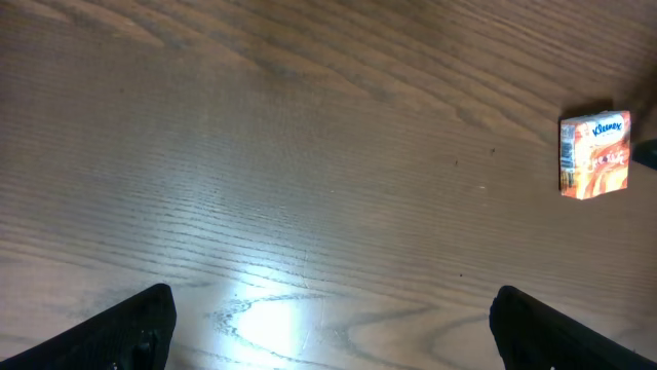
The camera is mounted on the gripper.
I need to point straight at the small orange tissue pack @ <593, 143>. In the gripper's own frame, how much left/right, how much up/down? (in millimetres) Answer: You'd move 241 mm to the right and 26 mm down.
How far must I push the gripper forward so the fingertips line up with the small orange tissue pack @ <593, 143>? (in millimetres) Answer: Looks like 218 mm.
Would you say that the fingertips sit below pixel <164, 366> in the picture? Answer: No.
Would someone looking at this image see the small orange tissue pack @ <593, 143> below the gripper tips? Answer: No.
